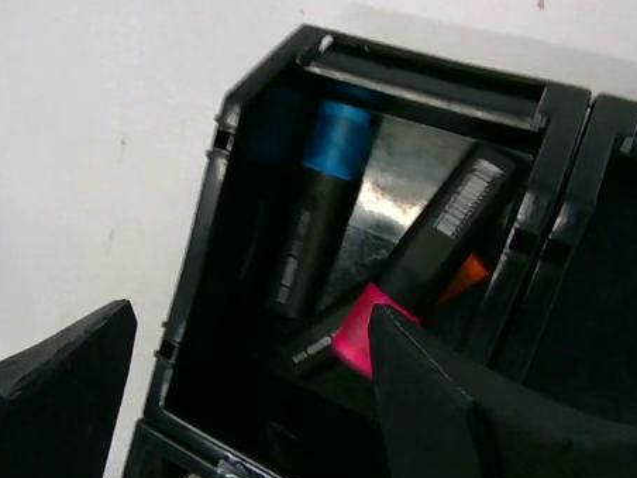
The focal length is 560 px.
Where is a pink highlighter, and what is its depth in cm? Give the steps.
Position in the image: (434, 247)
Endpoints: (350, 365), (503, 153)
Span in the image = √((503 − 350)² + (365 − 153)²) = 261 px
True span ≈ 10.6 cm
Depth = focal length × true span / span in the image = 560 × 10.6 / 261 = 22.7 cm
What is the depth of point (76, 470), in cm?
10.9
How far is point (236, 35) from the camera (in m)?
0.29
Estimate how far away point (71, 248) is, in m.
0.35
